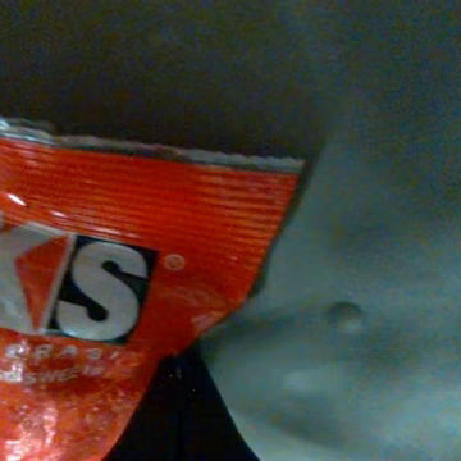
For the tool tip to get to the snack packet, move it 3.3 centimetres left, 3.2 centimetres up and 0.1 centimetres back.
